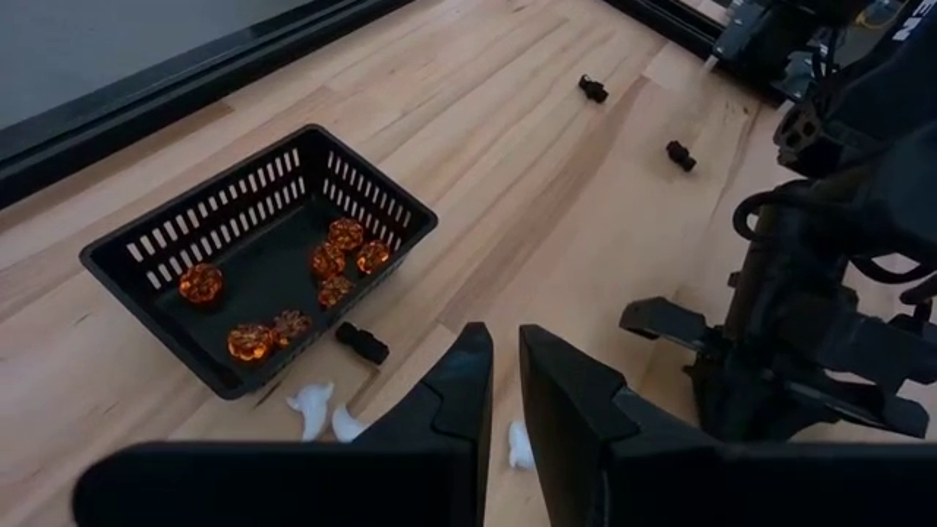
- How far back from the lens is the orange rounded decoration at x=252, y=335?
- I'd estimate 272 millimeters.
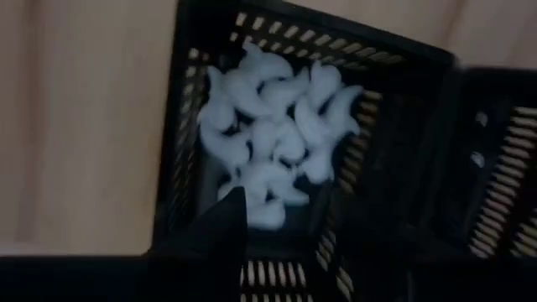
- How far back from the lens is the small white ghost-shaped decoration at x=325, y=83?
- I'd estimate 146 millimeters.
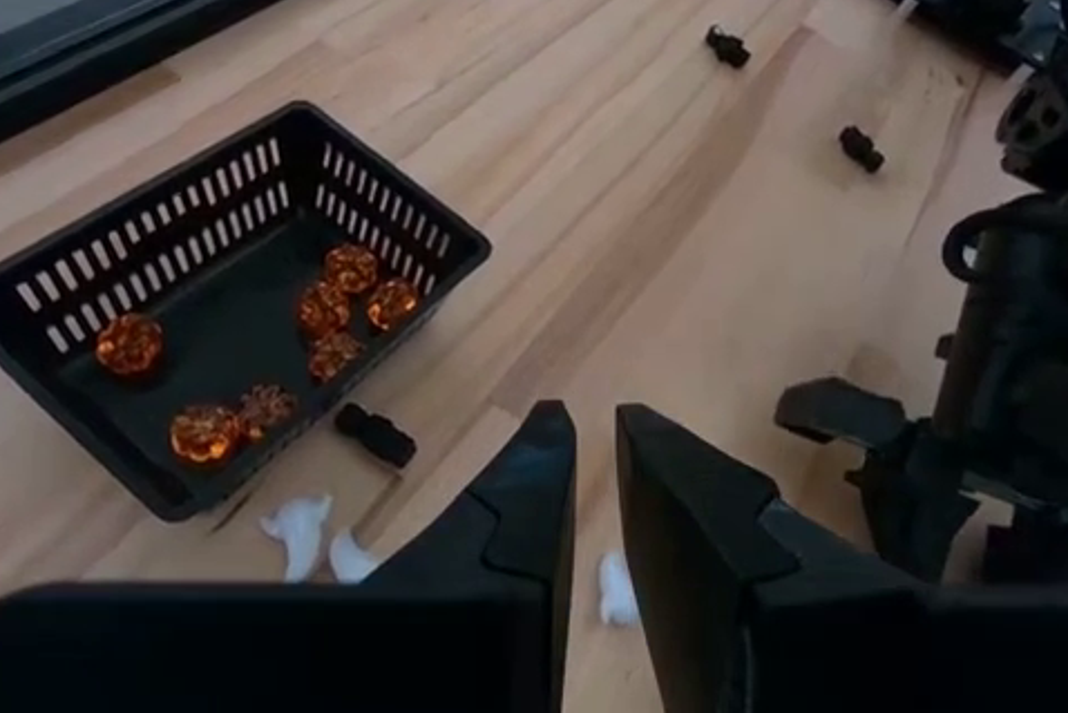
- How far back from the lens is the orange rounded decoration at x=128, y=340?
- I'd estimate 282 millimeters.
